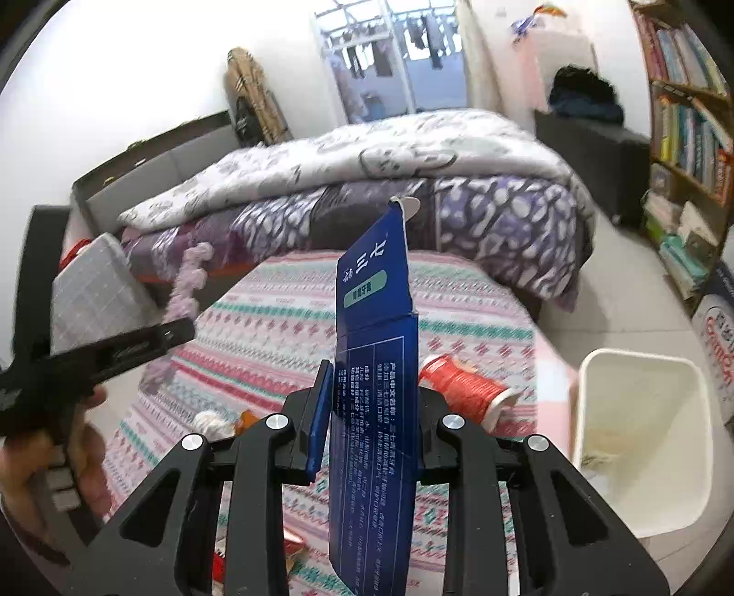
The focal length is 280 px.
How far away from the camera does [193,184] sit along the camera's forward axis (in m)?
1.40

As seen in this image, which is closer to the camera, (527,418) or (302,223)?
(527,418)

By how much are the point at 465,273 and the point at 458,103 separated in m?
2.33

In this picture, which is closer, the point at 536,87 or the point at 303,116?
the point at 536,87

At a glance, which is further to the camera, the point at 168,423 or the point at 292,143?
the point at 292,143

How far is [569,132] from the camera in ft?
3.45

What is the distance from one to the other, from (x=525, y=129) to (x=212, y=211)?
2.36m

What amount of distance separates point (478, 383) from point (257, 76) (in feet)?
9.98

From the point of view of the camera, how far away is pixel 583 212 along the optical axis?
0.45 meters

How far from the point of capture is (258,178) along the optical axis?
0.73m

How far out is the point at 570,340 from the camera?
562mm

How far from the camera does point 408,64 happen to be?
1.81 meters

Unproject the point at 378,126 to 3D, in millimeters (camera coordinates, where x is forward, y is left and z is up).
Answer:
(1256, -54, 885)

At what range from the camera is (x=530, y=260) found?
42.8 centimetres

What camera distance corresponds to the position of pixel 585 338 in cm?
54.9

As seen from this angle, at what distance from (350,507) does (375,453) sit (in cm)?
2.9

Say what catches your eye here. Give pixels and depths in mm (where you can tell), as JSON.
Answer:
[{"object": "white bin", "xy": [642, 440]}, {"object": "red can", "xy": [464, 390], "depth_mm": 229}, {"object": "flattened blue carton", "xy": [374, 367], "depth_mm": 91}, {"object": "orange-and-white scrap", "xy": [213, 425], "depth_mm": 268}]

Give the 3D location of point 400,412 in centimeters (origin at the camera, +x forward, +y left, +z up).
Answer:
(7.7, -0.9, -3.3)
